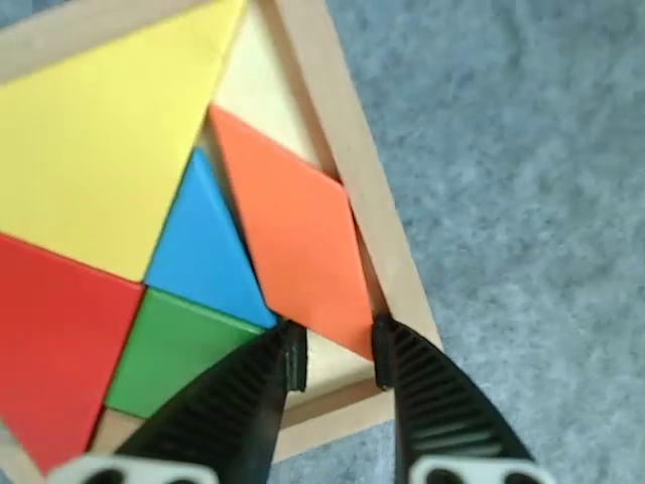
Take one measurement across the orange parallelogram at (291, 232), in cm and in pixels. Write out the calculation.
Physical size ≈ 2.7 cm
Opposite edges: (246, 245), (352, 215)
Apparent size = √((352 − 246)² + (245 − 215)²) = 110 px
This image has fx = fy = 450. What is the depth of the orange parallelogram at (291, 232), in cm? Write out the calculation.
Depth = focal length × physical size / apparent size = 450 × 2.7 / 110 = 11.0 cm
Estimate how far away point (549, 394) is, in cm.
13.6
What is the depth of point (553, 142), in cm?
11.4
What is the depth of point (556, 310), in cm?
12.8
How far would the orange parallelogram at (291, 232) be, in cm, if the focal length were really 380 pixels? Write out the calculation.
Depth = focal length × physical size / apparent size = 380 × 2.7 / 110 = 9.3 cm
